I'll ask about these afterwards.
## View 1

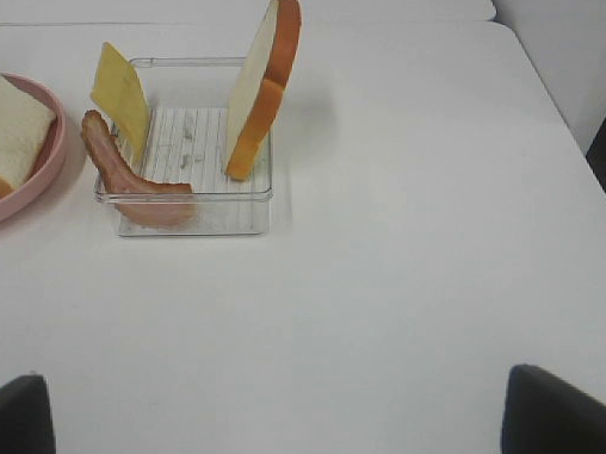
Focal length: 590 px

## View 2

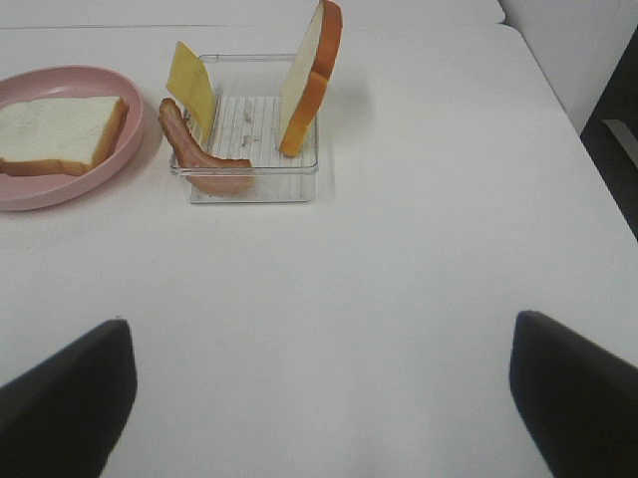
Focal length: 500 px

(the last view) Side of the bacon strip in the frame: left.
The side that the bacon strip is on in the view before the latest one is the left.
